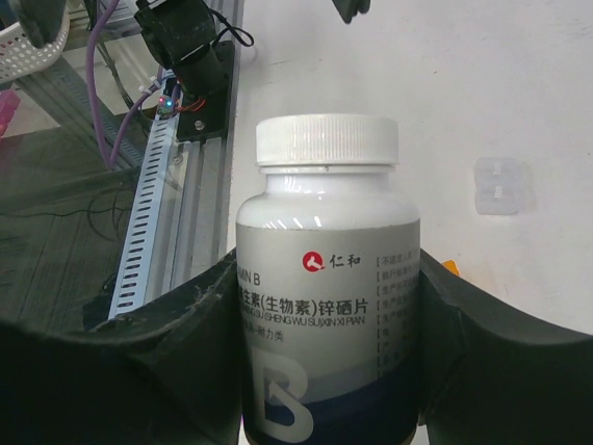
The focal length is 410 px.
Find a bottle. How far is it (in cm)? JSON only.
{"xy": [327, 240], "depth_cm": 8.9}
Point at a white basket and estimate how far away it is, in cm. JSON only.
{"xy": [22, 58], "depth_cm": 66.5}
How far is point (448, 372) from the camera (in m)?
0.086
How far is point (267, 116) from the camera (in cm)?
53.8
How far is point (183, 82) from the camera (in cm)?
55.1
